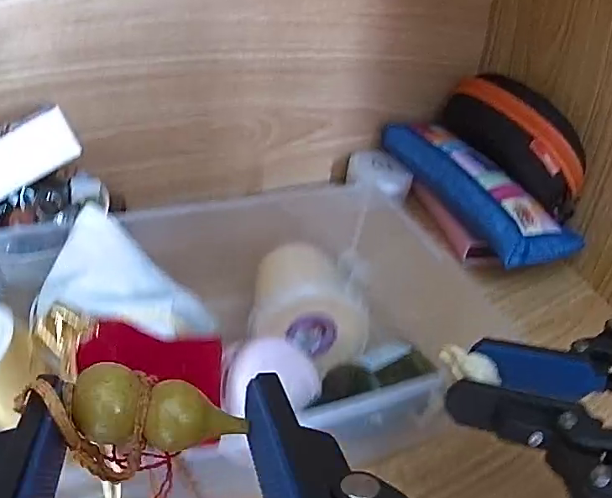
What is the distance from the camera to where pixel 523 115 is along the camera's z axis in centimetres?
42.9

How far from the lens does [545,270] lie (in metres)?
0.463

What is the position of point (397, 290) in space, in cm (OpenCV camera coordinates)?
(6.3, 2.8, 34.8)

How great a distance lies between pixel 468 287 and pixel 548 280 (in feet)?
0.713

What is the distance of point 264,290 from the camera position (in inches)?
11.58

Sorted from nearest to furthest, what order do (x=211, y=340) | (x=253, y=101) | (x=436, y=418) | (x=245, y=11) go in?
(x=211, y=340) < (x=436, y=418) < (x=245, y=11) < (x=253, y=101)

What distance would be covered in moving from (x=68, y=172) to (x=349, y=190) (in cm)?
19.6

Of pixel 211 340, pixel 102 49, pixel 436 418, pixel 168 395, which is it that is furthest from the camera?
pixel 102 49

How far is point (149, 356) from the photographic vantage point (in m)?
0.218

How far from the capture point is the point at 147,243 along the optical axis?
29.6cm

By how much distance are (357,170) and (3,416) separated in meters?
0.389

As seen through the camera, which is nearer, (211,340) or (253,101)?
(211,340)

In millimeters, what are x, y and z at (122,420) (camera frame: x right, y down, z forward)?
(-39, 38, 103)

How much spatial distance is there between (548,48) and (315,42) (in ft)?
0.785

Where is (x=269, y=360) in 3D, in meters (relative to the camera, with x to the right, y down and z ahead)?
(-0.016, 0.052, 0.236)

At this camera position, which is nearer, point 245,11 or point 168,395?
point 168,395

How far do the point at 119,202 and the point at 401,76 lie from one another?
29.6cm

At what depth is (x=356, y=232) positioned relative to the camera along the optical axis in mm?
378

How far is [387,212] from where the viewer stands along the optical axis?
13.57 inches

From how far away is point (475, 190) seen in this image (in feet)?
1.395

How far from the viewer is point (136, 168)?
1.295 feet

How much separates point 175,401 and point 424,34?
0.464m

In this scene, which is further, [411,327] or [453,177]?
[453,177]
